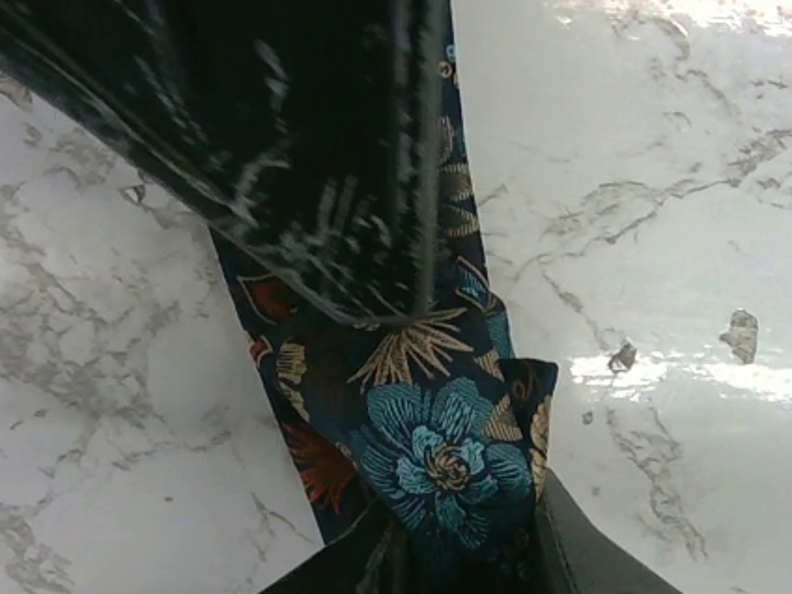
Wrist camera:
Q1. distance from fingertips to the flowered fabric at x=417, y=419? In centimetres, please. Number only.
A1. 4.4

